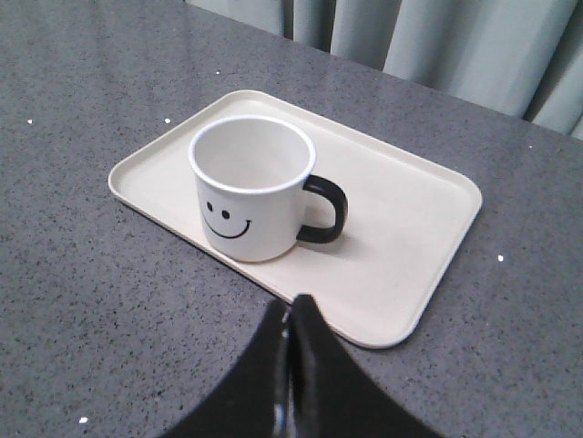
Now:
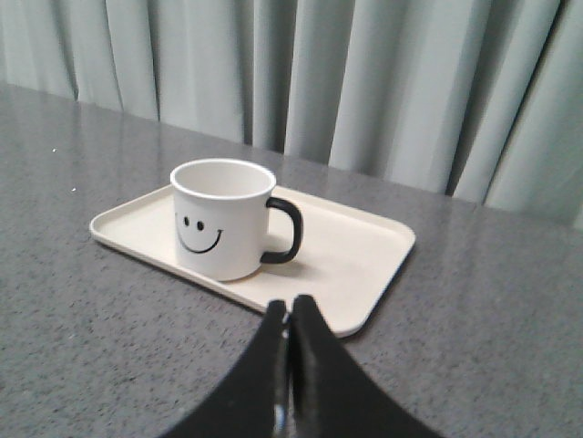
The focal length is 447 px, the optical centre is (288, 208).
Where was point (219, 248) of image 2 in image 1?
[248, 236]
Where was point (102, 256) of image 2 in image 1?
[124, 219]
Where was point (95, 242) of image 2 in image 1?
[115, 199]
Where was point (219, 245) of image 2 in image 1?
[248, 233]
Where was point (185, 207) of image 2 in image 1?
[207, 193]
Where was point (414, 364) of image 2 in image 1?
[465, 383]
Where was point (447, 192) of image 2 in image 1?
[527, 117]
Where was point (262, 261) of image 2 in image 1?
[299, 238]
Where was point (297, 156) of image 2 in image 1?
[346, 57]
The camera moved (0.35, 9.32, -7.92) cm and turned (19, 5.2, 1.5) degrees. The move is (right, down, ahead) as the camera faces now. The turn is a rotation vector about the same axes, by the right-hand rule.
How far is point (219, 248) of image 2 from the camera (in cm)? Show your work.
Match in image 1: (248, 236)
Lens distortion: small
Without the rotation = (248, 236) rotated by (-19, -5.2, -1.5) degrees = (204, 397)
Shift in y = 397 - 248 = 149 px
Pixels from centre = 397 - 208 = 189 px
Depth = (focal length * move down - pixels from centre * move ahead) / shift = (447 * 9.32 - 189 * (-7.92)) / 149 = (4166.04 - (-1496.88)) / 149 = 5662.92 / 149 = 38.0 cm
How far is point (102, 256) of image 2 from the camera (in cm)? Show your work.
Match in image 1: (124, 219)
Lens distortion: small
Without the rotation = (124, 219) rotated by (-19, -5.2, -1.5) degrees = (65, 384)
Shift in y = 384 - 256 = 128 px
Pixels from centre = 384 - 208 = 176 px
Depth = (focal length * move down - pixels from centre * move ahead) / shift = (447 * 9.32 - 176 * (-7.92)) / 128 = (4166.04 - (-1393.92)) / 128 = 5559.96 / 128 = 43.4 cm
